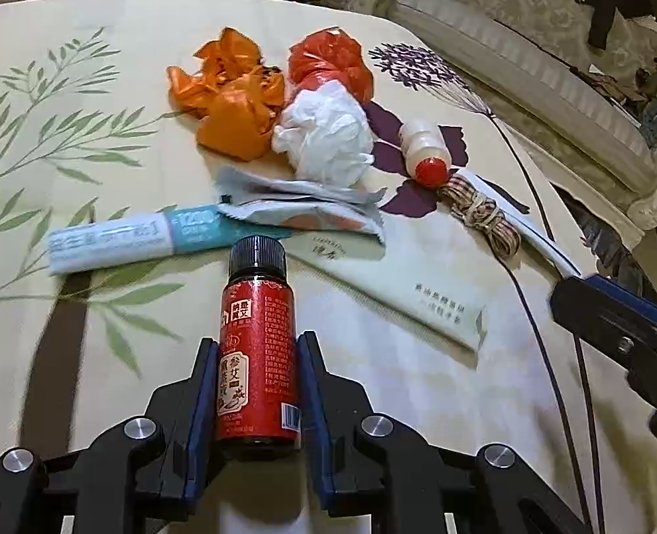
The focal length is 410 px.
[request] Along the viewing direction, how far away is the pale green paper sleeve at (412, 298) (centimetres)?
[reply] 15.8cm
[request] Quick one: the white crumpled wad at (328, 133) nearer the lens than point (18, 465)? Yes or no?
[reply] no
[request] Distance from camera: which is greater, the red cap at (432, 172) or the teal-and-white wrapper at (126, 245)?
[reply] the red cap
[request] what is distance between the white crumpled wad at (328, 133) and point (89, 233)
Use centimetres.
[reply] 10.1cm
